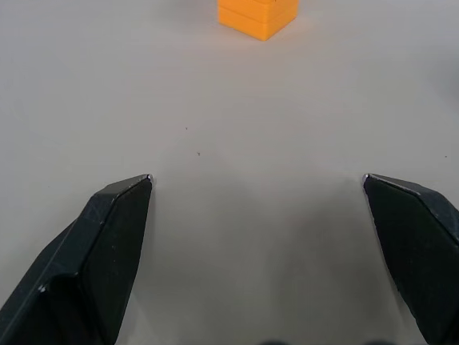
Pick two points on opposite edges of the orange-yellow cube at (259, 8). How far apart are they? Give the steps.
Physical size ~ 4.3 cm
Opposite edges: (217, 8), (297, 8)
Size in pixels = 297 - 217 = 80 px
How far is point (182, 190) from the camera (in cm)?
10.5
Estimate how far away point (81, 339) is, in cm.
6.3
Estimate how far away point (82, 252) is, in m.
0.06
